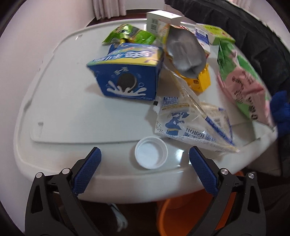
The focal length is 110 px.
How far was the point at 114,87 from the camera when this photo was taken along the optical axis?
0.401 feet

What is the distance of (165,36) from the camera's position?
81 mm

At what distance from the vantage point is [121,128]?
0.403 ft

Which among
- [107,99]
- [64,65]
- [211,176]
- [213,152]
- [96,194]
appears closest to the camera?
[211,176]

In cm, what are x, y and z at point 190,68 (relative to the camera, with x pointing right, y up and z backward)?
(4.7, 5.2, -10.3)

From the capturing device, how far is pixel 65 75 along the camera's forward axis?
159mm

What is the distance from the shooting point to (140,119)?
0.13 metres

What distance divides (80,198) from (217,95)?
0.24 m

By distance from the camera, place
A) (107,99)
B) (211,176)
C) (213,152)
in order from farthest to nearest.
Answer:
(107,99) > (213,152) > (211,176)

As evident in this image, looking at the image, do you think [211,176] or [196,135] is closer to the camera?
[211,176]

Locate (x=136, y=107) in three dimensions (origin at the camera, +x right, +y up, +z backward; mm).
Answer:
(-12, 13, -135)

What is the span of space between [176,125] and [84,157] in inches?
4.28

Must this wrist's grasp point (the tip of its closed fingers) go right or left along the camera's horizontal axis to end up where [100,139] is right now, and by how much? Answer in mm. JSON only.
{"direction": "left", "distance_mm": 51}

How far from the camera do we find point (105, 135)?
0.12 metres

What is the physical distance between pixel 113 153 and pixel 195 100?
0.10m

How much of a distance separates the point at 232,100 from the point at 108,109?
0.19 m

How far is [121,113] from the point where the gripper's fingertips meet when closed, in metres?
0.05

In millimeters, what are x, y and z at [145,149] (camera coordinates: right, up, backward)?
(-1, -33, -115)

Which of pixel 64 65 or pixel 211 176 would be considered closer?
pixel 211 176

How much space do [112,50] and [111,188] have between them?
6.34 inches

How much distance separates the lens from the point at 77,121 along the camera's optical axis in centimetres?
12.4

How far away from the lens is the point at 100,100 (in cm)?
13.7

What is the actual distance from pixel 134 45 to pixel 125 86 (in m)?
0.06

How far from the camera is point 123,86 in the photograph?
11.9 centimetres

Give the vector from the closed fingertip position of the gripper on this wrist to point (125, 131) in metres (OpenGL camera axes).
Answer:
(-0.023, 0.020, 0.009)

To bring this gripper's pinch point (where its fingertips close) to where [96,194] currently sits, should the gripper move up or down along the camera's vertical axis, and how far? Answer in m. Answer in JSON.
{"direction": "down", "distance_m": 0.048}

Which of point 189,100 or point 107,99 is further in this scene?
point 107,99
